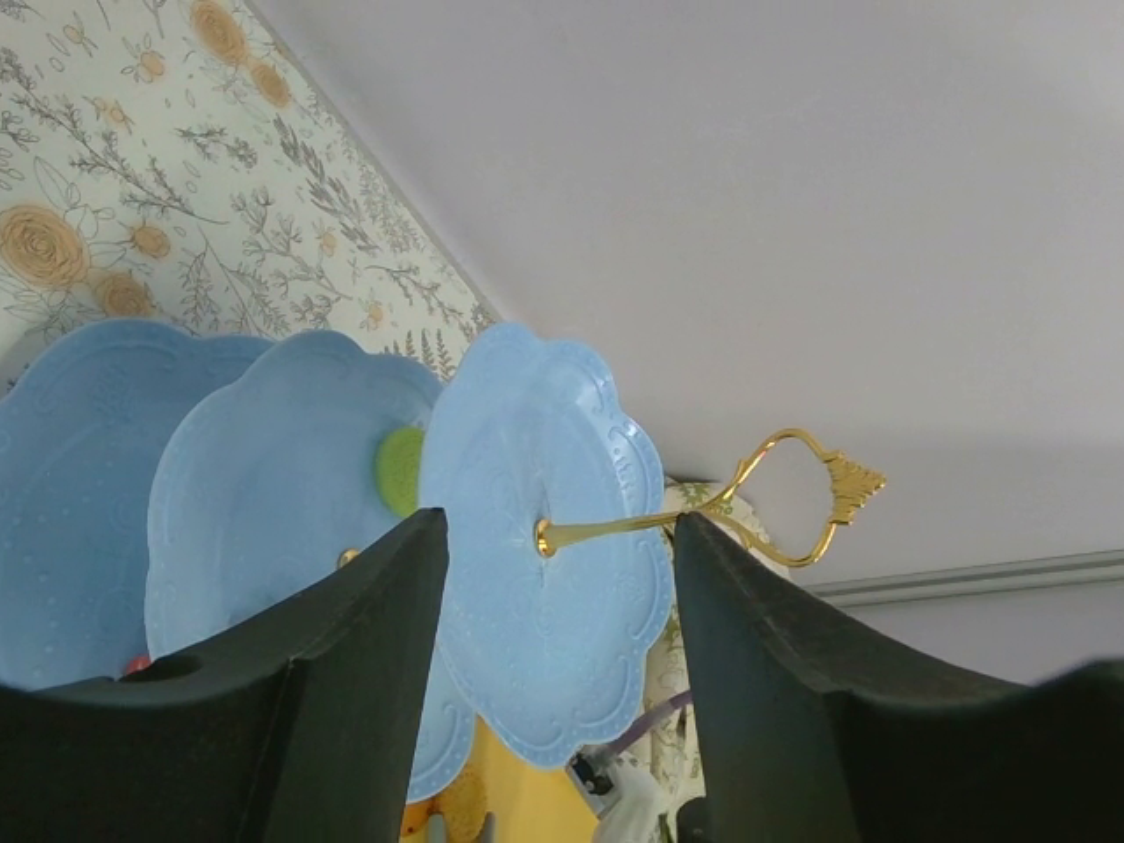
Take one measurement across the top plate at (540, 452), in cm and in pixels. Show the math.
Physical size ~ 15.1 cm
Edge pixels: (525, 330), (567, 760)
Size in pixels = sqrt((567 - 525)**2 + (760 - 330)**2) = 432 px
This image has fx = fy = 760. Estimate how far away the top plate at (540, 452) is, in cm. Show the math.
Distance from the camera = focal length * physical size / size in pixels = 760 * 15.1 / 432 = 26.6 cm
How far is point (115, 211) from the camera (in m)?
0.376
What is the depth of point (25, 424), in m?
0.308
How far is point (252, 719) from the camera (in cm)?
5.8
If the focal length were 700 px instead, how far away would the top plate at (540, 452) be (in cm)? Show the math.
Distance from the camera = focal length * physical size / size in pixels = 700 * 15.1 / 432 = 24.5 cm
